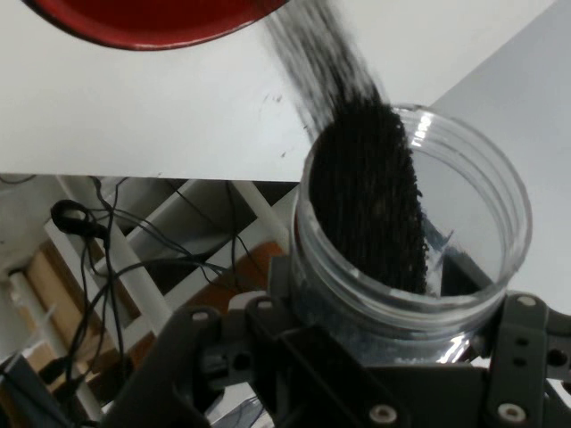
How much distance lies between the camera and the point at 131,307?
1.47m

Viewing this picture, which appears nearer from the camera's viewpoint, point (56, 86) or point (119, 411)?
point (119, 411)

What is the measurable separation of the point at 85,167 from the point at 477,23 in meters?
0.46

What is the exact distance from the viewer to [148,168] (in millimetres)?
413

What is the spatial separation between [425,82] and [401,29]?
0.639 ft

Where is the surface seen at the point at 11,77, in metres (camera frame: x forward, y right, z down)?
(0.254, -0.128, -0.064)

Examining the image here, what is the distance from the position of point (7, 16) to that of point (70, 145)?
11.1 cm

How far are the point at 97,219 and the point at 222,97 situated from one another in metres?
0.42

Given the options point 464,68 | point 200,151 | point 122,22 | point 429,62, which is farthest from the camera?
point 464,68

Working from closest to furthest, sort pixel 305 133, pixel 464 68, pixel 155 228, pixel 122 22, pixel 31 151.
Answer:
1. pixel 122 22
2. pixel 31 151
3. pixel 305 133
4. pixel 464 68
5. pixel 155 228

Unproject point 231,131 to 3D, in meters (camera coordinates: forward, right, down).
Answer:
(0.446, -0.045, -0.068)

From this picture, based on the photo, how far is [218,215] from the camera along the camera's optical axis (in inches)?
58.54

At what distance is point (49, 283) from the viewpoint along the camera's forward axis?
66.48 inches

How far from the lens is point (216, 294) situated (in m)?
1.32

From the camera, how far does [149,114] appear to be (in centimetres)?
35.1

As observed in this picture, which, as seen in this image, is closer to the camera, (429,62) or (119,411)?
(119,411)

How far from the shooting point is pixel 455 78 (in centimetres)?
74.3

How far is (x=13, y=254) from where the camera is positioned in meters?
1.59

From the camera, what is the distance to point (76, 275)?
1.57 m

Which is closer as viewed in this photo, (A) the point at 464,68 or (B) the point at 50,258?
(A) the point at 464,68

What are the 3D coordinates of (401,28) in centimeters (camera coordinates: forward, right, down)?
(48.4, 10.2, -16.5)

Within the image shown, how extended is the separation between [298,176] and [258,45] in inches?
13.05

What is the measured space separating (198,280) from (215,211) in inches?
8.37
